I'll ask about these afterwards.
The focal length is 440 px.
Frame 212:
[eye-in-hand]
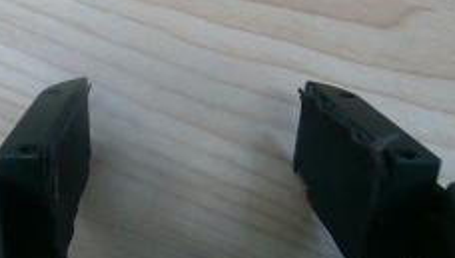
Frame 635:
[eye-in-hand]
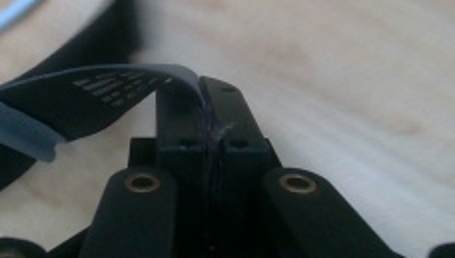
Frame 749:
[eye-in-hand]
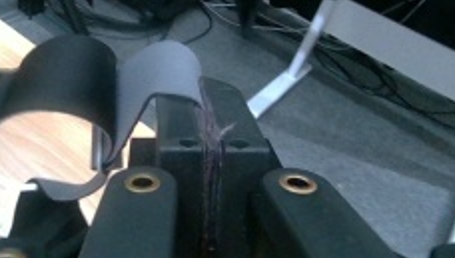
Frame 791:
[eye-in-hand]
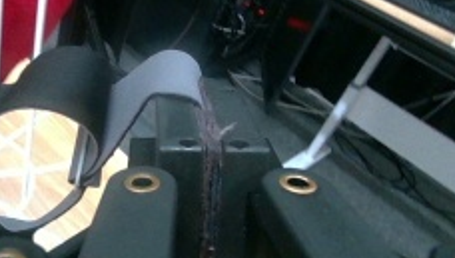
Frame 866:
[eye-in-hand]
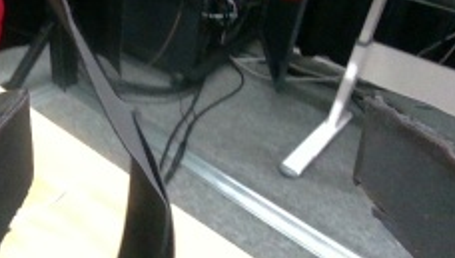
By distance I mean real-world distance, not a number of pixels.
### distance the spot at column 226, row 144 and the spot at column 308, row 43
85.9 cm

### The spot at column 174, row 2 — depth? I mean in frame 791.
166.8 cm

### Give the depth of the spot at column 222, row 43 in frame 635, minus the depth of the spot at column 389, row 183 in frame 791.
-182.0 cm

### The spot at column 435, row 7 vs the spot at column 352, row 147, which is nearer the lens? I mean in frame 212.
the spot at column 352, row 147

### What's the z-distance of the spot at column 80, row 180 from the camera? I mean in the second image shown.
13.8 cm

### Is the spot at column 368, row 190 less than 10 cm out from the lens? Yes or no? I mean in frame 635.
no

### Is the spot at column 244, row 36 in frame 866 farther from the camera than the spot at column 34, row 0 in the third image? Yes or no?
yes

